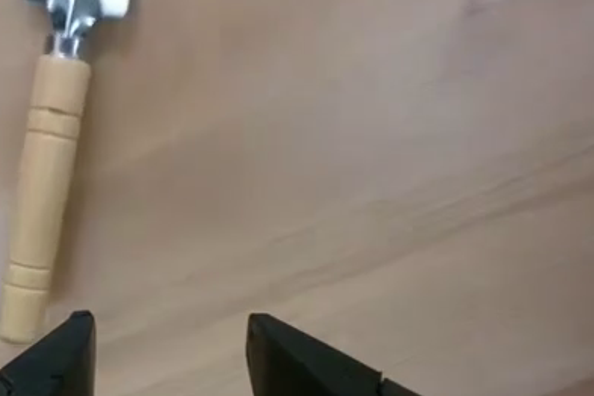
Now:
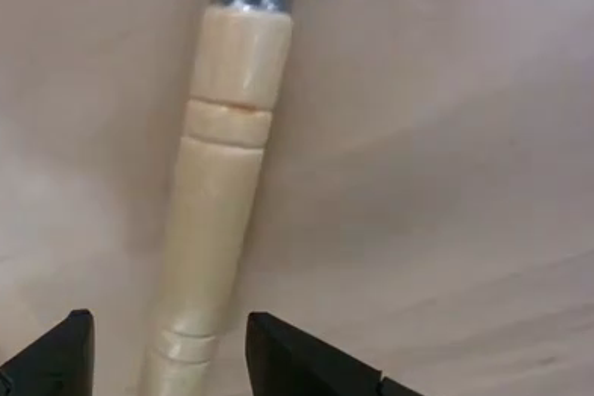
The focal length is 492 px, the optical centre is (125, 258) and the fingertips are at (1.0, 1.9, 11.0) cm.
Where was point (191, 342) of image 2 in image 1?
[32, 272]
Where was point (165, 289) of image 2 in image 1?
[13, 234]
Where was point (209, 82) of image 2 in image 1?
[39, 97]
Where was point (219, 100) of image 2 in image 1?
[46, 108]
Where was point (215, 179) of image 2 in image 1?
[43, 156]
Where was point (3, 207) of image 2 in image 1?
out of view
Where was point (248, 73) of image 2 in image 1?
[63, 92]
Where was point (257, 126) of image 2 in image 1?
[72, 125]
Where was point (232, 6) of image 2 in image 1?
[53, 55]
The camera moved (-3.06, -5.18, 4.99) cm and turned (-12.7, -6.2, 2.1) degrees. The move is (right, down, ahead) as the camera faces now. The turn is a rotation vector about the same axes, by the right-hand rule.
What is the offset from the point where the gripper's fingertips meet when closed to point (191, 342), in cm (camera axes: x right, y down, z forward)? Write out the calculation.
Same point in image 1: (32, 272)
Lens distortion: small
Corrected for the turn = (32, 272) rotated by (12.7, 6.2, -2.1) degrees = (84, 165)
Shift in y = 165 - 342 = -177 px
Pixels from centre = 165 - 258 = -93 px
Depth = (focal length * move down - pixels from centre * move ahead) / shift = (492 * (-5.18) - (-93) * 4.99) / (-177) = (-2548.56 - (-464.07)) / (-177) = -2084.49 / (-177) = 11.8 cm
Right of the camera = (x - centre x) * depth / focal length = (191 - 125) * 11.8 / 492 = 1.6 cm
Down from the camera = (y - centre y) * depth / focal length = (342 - 258) * 11.8 / 492 = 2.0 cm
Offset = (right, down, depth) - fingertips = (1.6, 2.0, 11.8) - (1.0, 1.9, 11.0) = (0.6, 0.1, 0.8) cm
Between the fingers? maybe
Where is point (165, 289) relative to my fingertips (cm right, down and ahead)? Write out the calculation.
Same point in image 1: (13, 234)
Lens distortion: small
Corrected for the turn = (13, 234) rotated by (12.7, 6.2, -2.1) degrees = (62, 126)
Shift in y = 126 - 289 = -163 px
Pixels from centre = 126 - 258 = -132 px
Depth = (focal length * move down - pixels from centre * move ahead) / shift = (492 * (-5.18) - (-132) * 4.99) / (-163) = (-2548.56 - (-658.68)) / (-163) = -1889.88 / (-163) = 11.6 cm
Right of the camera = (x - centre x) * depth / focal length = (165 - 125) * 11.6 / 492 = 0.9 cm
Down from the camera = (y - centre y) * depth / focal length = (289 - 258) * 11.6 / 492 = 0.7 cm
Offset = (right, down, depth) - fingertips = (0.9, 0.7, 11.6) - (1.0, 1.9, 11.0) = (-0.1, -1.2, 0.6) cm
Between the fingers? maybe
